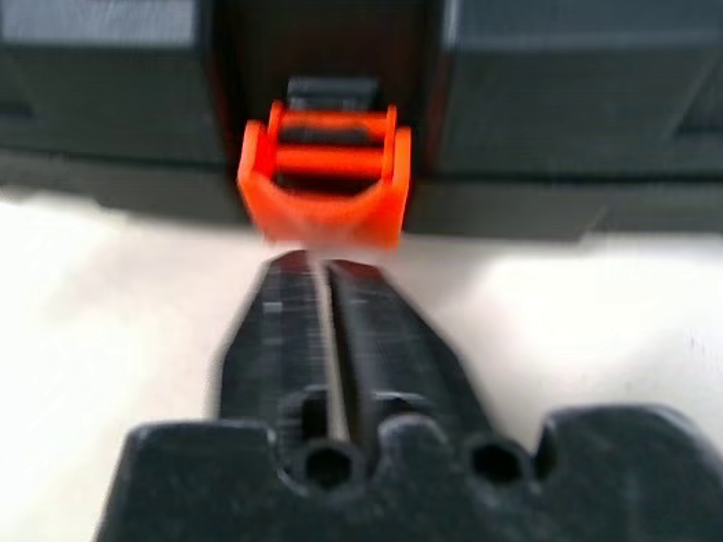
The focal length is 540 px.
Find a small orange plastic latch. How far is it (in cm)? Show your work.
Location: (365, 217)
Edges: (239, 170), (409, 178)
Size in pixels = sqrt((409 - 239)**2 + (178 - 170)**2) = 170 px
Actual size ~ 2.9 cm
Distance from the camera = focal length * actual size / size in pixels = 540 * 2.9 / 170 = 9.2 cm
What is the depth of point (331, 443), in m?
0.064
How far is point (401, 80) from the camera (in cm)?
9.1
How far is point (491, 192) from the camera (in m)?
0.102
